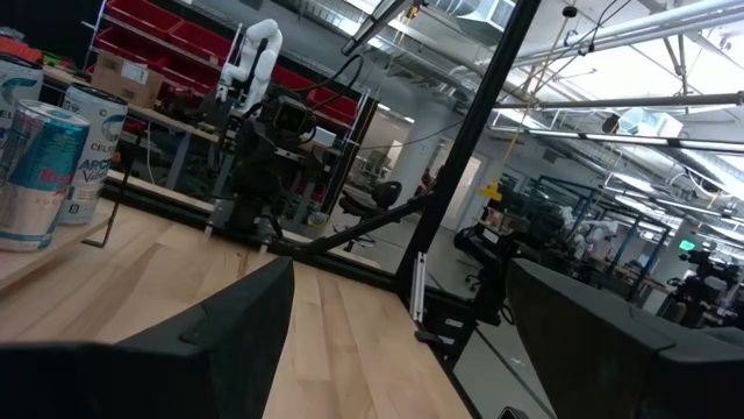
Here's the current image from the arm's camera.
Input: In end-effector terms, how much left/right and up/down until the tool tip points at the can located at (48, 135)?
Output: 29.7 cm left; 0.8 cm up
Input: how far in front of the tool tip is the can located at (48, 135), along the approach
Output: 23.2 cm
